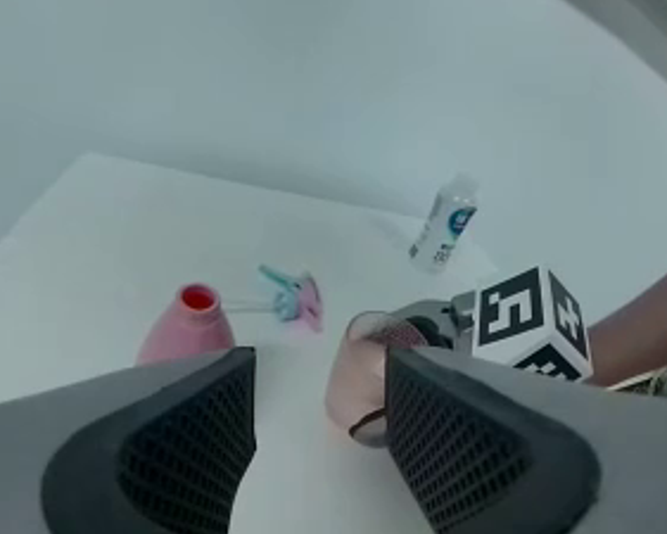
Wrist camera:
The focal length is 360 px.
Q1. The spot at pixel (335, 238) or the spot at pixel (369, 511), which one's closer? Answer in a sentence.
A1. The spot at pixel (369, 511) is nearer.

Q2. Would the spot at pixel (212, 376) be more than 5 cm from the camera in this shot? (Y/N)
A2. Y.

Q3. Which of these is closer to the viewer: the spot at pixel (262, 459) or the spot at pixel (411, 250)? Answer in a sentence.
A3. It looks like the spot at pixel (262, 459) is nearer.

